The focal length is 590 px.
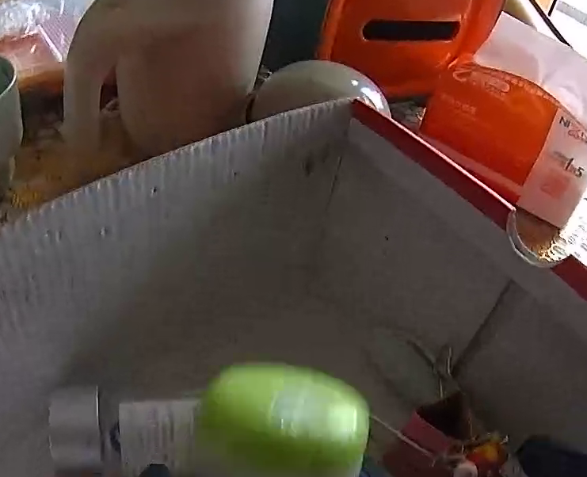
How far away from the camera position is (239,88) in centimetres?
34.2

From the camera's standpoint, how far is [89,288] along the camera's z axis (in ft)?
0.66

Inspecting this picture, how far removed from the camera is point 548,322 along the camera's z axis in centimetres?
21.7

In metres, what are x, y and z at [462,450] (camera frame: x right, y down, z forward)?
(0.062, 0.075, 0.200)

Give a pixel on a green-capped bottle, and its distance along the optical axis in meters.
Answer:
(283, 433), 0.130 meters

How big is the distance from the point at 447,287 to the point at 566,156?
0.19 metres

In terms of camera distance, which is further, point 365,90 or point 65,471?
point 365,90

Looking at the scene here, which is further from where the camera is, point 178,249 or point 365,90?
point 365,90

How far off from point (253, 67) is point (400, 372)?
193mm

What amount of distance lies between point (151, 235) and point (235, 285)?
0.07 meters

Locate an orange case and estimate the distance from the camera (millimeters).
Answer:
[405, 22], 402 millimeters

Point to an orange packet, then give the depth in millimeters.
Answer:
[516, 140], 380 millimeters

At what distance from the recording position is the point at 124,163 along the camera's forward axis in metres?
0.35

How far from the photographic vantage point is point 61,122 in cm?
37.3

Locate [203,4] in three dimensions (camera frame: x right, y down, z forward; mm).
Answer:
(-44, -123, 290)

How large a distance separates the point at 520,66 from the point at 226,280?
0.913 feet

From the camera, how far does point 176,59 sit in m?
0.30

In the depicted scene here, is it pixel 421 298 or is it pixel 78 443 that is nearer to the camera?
pixel 78 443

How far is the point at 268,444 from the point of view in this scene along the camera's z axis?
12.9 centimetres

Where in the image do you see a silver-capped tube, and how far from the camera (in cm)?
(121,430), 19.1 cm

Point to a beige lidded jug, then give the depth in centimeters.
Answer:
(177, 46), 29.9 centimeters

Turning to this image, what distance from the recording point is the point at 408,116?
0.46 m
